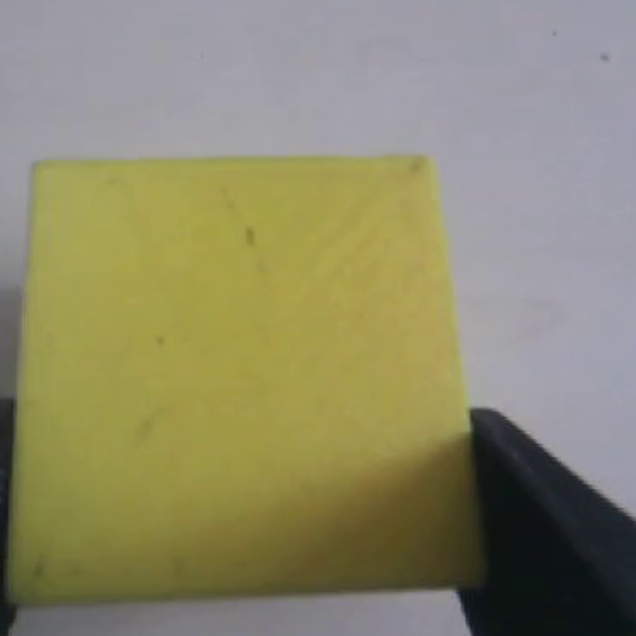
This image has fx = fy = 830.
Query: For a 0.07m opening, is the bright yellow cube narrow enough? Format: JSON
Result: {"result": true}
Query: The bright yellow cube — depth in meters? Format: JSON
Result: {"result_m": 0.098}
